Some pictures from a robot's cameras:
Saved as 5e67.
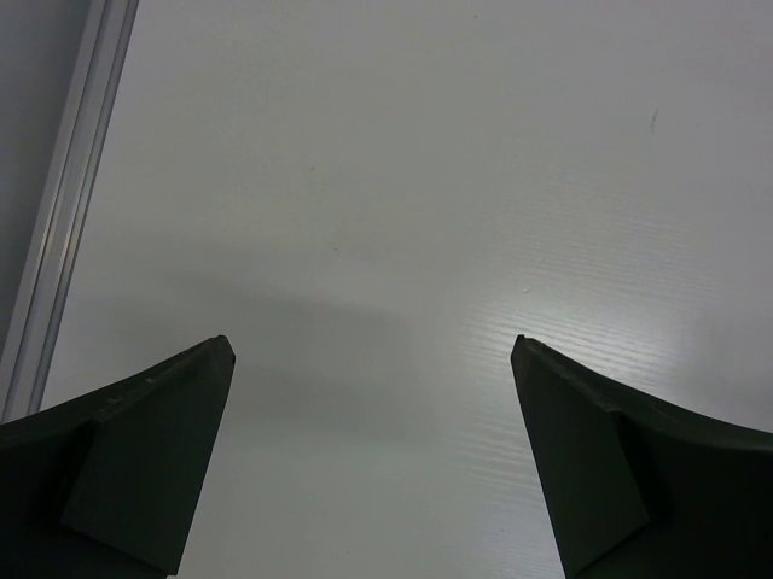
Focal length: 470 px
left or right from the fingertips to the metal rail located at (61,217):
left
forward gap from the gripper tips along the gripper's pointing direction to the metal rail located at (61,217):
0.15 metres
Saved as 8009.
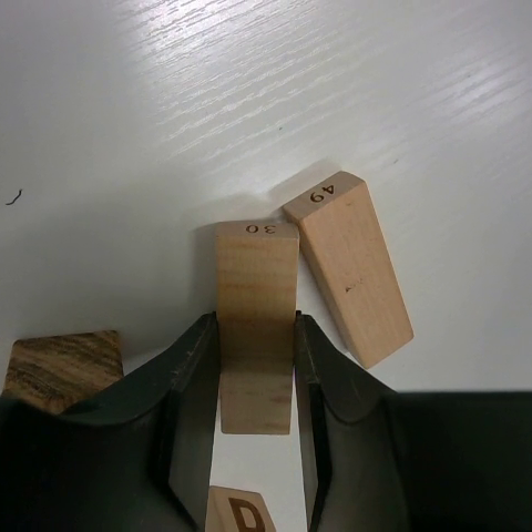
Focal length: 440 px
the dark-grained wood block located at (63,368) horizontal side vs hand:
left
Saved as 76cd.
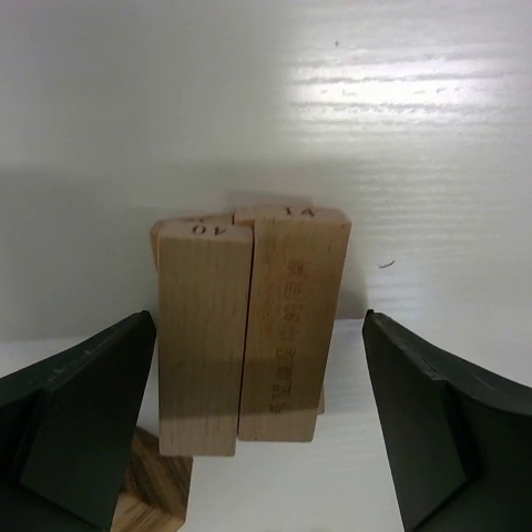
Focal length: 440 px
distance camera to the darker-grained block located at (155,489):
0.15 metres
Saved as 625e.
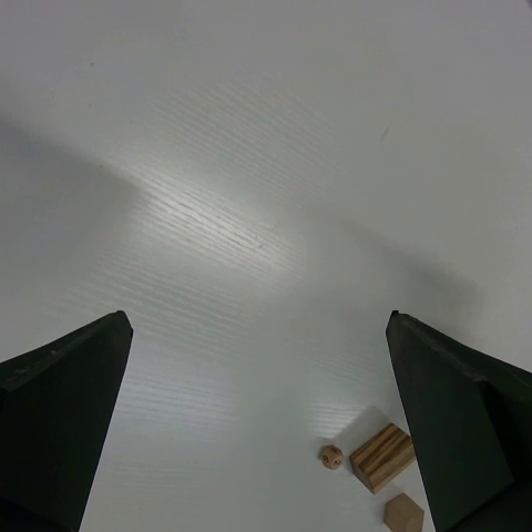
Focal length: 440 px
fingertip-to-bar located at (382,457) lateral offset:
right by 0.11 metres
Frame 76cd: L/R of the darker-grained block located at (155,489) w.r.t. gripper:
left
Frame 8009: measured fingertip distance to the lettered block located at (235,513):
0.09 metres
